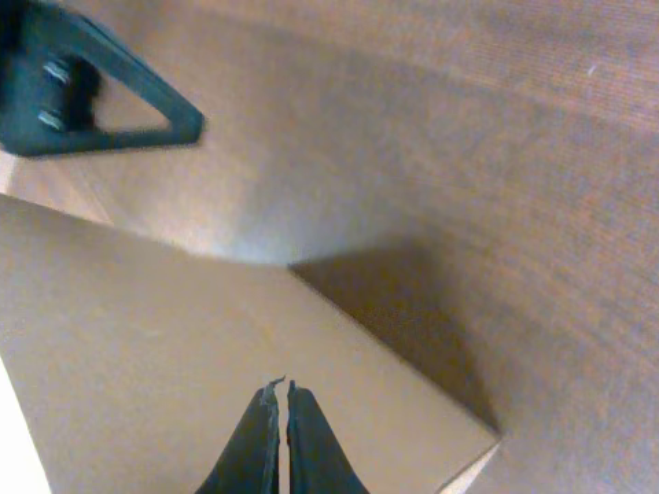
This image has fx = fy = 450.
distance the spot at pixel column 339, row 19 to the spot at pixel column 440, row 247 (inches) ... 7.9
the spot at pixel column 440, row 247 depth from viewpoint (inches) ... 11.3
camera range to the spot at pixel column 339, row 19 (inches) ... 13.8
